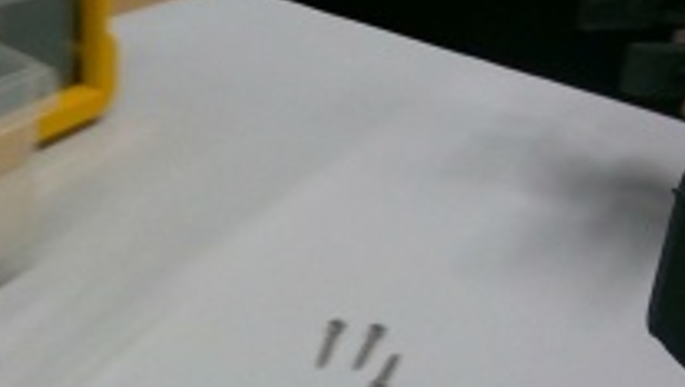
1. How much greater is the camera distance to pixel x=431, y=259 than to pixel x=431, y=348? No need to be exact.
53 mm
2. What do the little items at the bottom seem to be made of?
They seem to be made of metal.
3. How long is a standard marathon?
A standard marathon is about 42.2 kilometers long.
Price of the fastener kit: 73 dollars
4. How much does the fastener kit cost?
The fastener kit costs 73 dollars.
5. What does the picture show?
A blurry view of a white surface with a few small screws near the bottom, part of a yellow-edged container at the upper left, and a dark object at the right edge.
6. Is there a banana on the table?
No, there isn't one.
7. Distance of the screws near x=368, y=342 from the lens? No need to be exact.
313 mm
